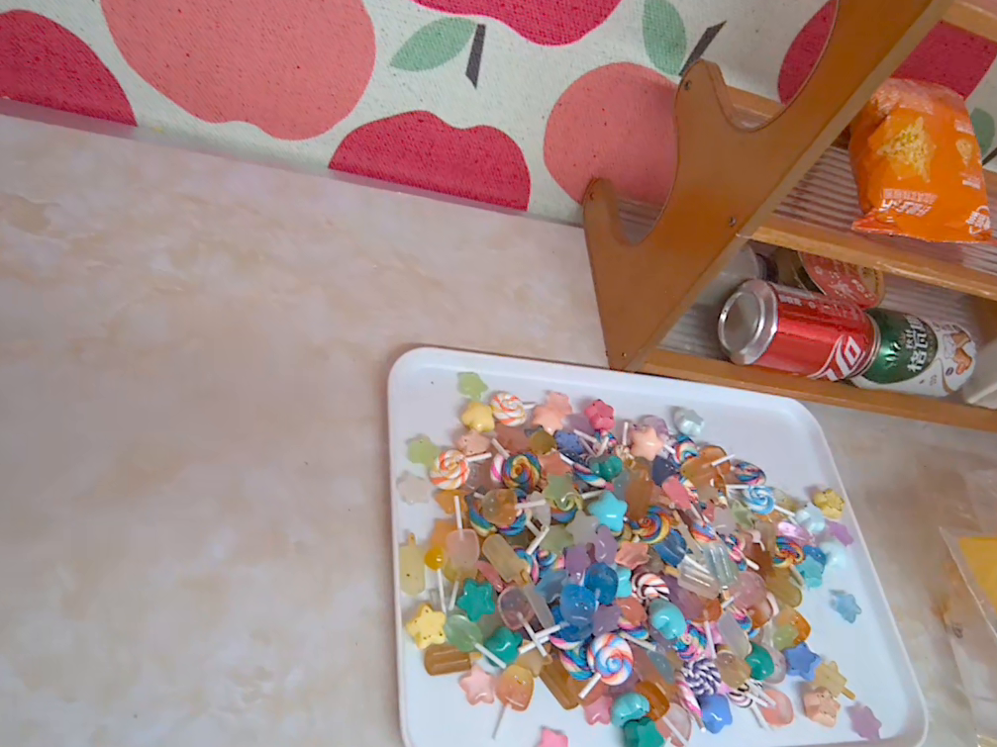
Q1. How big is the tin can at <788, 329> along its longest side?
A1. 125 mm

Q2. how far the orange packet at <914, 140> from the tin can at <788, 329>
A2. 138 mm

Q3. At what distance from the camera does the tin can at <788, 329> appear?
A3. 515 mm

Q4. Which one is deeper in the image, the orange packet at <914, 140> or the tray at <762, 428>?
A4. the tray

